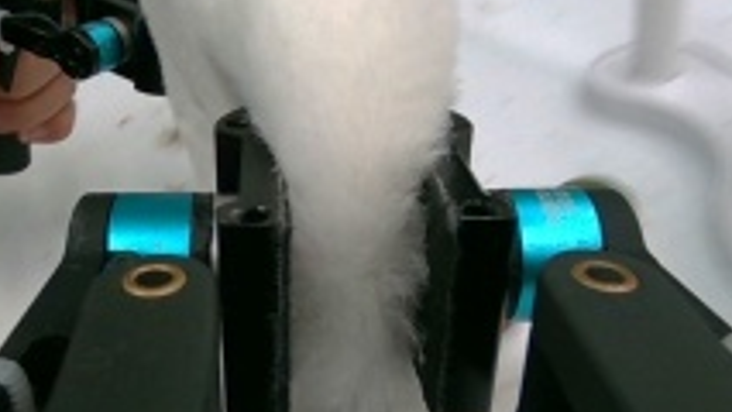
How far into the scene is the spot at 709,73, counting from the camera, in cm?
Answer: The spot at 709,73 sits about 34.7 cm away.
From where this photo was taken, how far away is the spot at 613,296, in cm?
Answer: It's roughly 7.5 cm from the lens.
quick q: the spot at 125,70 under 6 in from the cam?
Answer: nope
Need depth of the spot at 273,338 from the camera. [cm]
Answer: I'd estimate 9.0 cm.
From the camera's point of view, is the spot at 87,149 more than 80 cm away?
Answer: nope
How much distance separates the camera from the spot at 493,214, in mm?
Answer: I'd estimate 89 mm.
